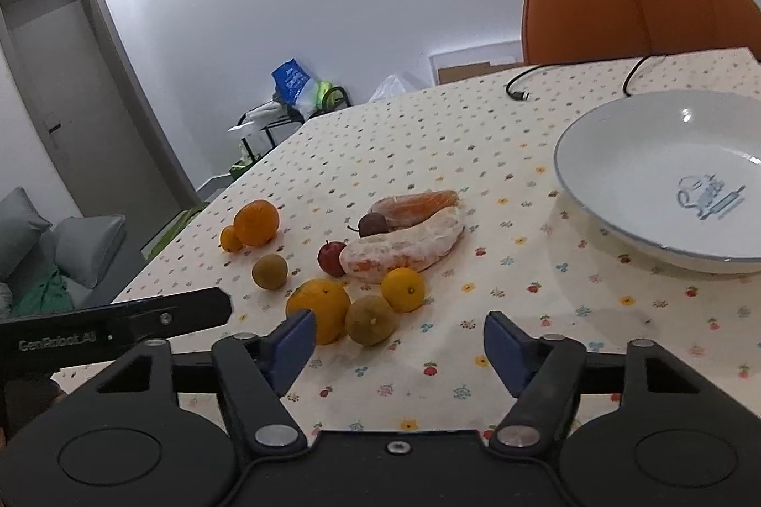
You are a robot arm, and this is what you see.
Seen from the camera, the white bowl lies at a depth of 10.9 inches.
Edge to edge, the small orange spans 1.0 inches.
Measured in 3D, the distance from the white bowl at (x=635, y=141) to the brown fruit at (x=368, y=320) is 9.3 inches.
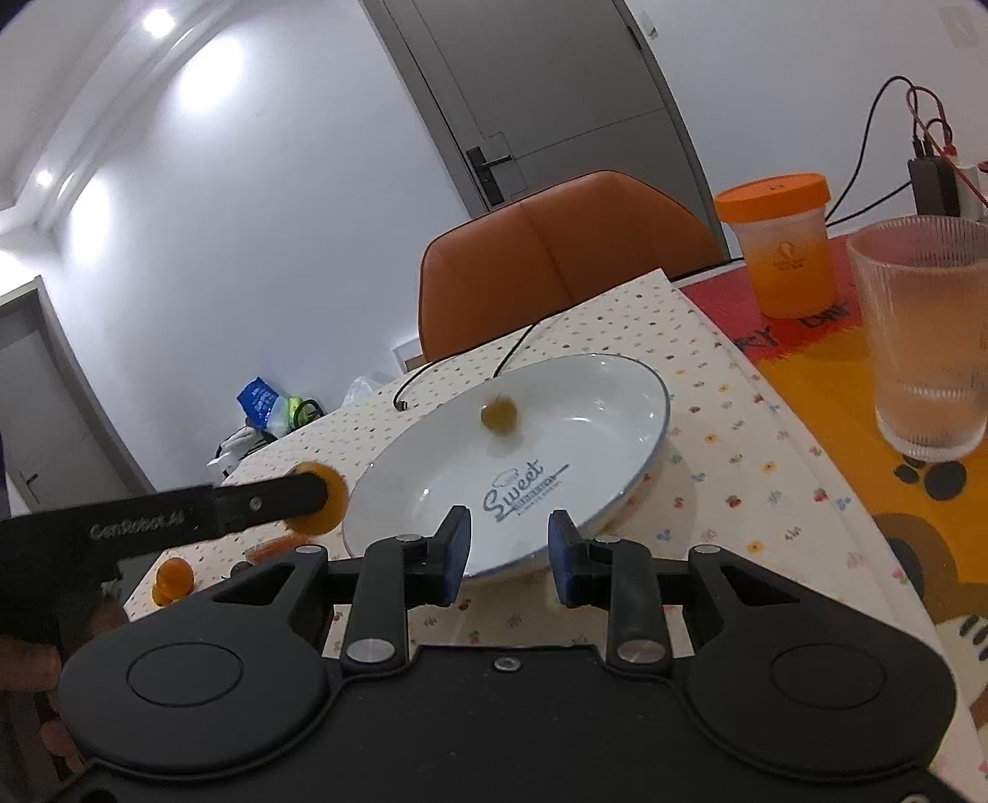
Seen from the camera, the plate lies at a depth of 11.7 inches.
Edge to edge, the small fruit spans 1.1 inches.
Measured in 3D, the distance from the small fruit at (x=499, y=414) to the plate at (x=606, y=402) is 3.2 inches.
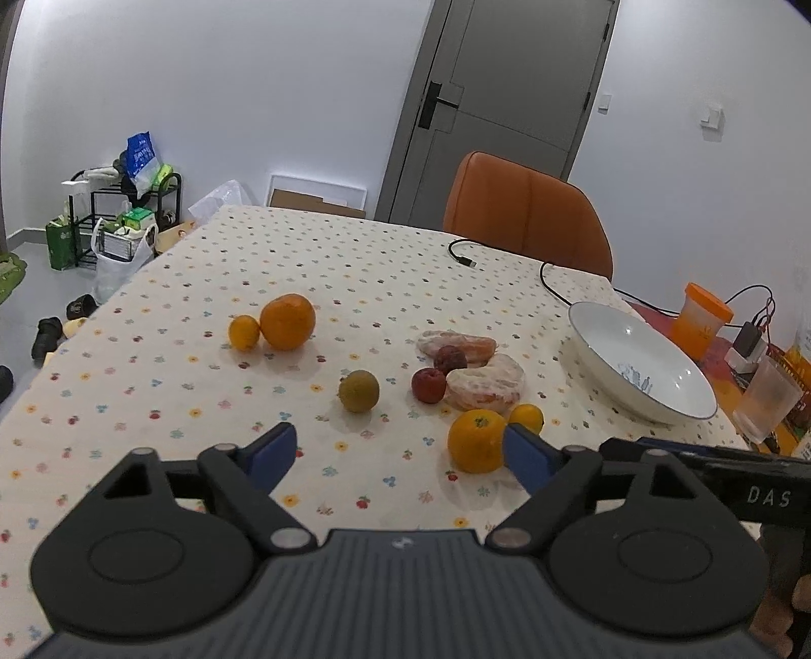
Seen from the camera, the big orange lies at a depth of 9.9 inches.
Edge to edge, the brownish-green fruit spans 1.0 inches.
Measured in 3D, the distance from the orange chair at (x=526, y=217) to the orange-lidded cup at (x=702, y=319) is 17.3 inches.
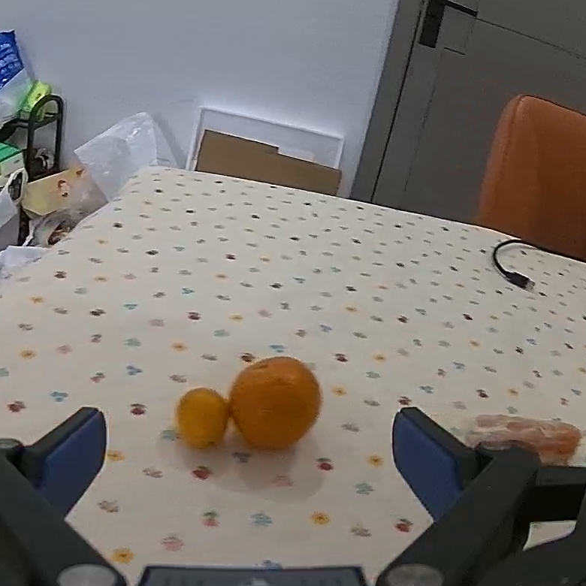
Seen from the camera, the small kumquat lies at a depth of 9.2 inches.
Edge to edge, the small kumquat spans 0.9 inches.
